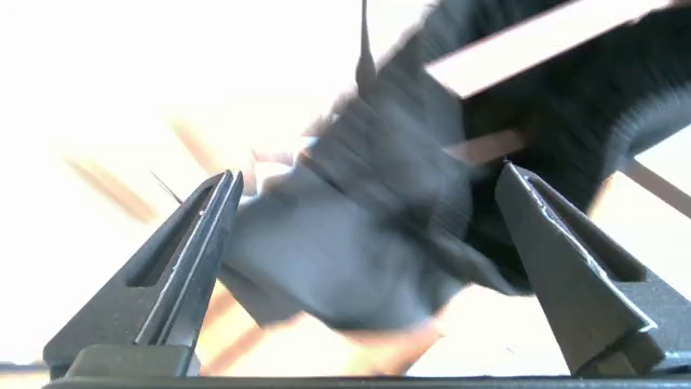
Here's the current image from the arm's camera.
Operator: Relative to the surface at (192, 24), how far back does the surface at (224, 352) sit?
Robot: 0.374 m.
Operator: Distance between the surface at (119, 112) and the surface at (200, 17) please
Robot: 0.290 m.
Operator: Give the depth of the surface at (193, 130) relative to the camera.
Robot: 1.029 m.
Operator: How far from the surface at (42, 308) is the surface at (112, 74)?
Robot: 0.752 m.
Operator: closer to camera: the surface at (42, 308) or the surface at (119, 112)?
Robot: The surface at (119, 112).
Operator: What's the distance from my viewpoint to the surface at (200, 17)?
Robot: 0.823 m.
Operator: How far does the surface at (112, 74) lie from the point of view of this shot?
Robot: 0.767 m.
